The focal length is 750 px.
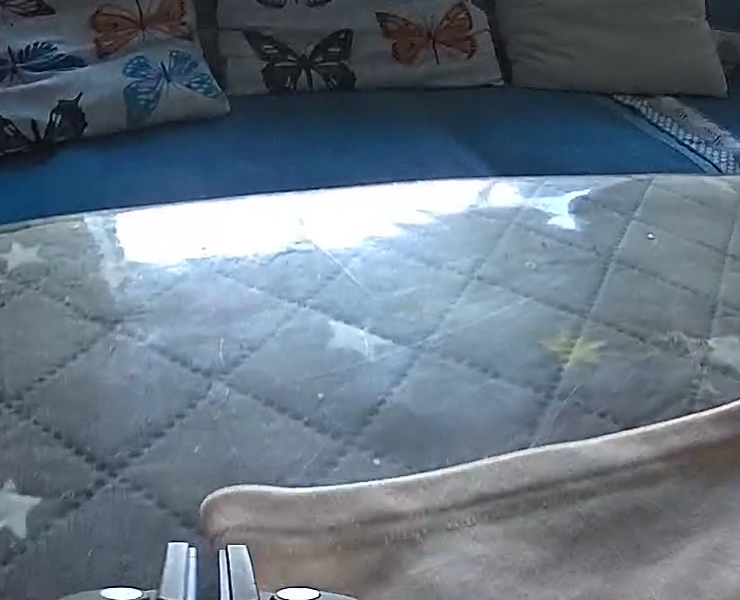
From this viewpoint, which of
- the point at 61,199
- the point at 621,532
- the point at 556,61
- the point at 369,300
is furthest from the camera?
the point at 556,61

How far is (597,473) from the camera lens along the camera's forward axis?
0.714 ft

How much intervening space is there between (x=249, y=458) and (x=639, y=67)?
5.496 feet

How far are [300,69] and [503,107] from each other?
413 mm

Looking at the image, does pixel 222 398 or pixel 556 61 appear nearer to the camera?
pixel 222 398

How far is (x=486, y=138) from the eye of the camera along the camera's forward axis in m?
1.329

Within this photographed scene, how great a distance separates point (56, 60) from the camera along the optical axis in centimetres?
128.3

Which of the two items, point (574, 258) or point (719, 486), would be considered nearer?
point (719, 486)

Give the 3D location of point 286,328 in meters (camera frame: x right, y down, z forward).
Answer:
(-0.031, 0.011, 0.281)

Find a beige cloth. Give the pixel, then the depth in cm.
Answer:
(650, 560), 19.7 cm

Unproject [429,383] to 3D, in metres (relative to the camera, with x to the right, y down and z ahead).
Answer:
(0.021, 0.028, 0.261)

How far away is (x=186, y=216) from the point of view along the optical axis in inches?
13.79

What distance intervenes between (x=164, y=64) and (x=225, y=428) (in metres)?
1.259

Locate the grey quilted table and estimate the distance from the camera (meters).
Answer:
(200, 360), 0.262 meters

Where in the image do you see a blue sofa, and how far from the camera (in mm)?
[351,139], 1280 mm

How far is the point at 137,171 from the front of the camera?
114.5cm

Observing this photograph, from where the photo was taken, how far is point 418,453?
232mm

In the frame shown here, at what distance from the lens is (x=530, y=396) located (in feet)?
0.846

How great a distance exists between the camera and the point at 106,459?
0.720 ft

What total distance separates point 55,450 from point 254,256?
0.132m
